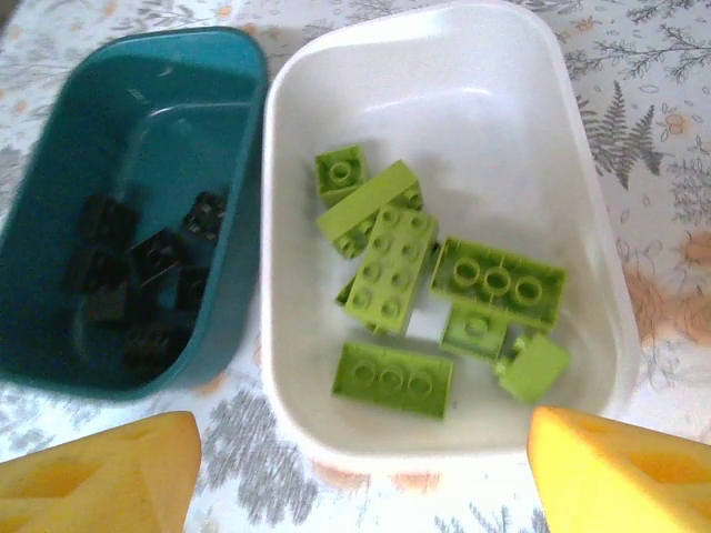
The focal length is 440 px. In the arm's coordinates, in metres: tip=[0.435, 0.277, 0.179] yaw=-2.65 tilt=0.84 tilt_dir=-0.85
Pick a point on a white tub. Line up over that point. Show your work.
White tub: pixel (467, 89)
Where the gripper would land: (430, 432)
Gap right in the image ≈ 0.041 m
Gap up in the image ≈ 0.217 m
Image right, in the arm's axes = (cos(yaw), sin(yaw)) = (cos(-2.65), sin(-2.65)) = (-0.882, -0.472)
Image up, in the arm's axes = (-sin(yaw), cos(yaw)) = (0.472, -0.882)
Move = gap right × image right + gap up × image up = 0.041 × (-0.882, -0.472) + 0.217 × (0.472, -0.882) = (0.066, -0.211) m
Goal = tip + move = (0.435, 0.277) + (0.066, -0.211) = (0.501, 0.066) m
Distance to move = √(0.066² + (-0.211)²) = 0.221 m
Lined up before moving (within 0.02 m)? 0.221 ≥ 0.02, so no
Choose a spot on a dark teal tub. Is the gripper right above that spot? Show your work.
Dark teal tub: pixel (144, 78)
Where the gripper would land: (430, 432)
Gap right in the image ≈ -0.194 m
Gap up in the image ≈ 0.254 m
Image right, in the arm's axes = (cos(yaw), sin(yaw)) = (cos(-2.65), sin(-2.65)) = (-0.882, -0.472)
Image up, in the arm's axes = (-sin(yaw), cos(yaw)) = (0.472, -0.882)
Move = gap right × image right + gap up × image up = -0.194 × (-0.882, -0.472) + 0.254 × (0.472, -0.882) = (0.291, -0.132) m
Goal = tip + move = (0.435, 0.277) + (0.291, -0.132) = (0.726, 0.145) m
Distance to move = √(0.291² + (-0.132)²) = 0.320 m
Lined up (within 0.02 m)? 0.320 ≥ 0.02, so no
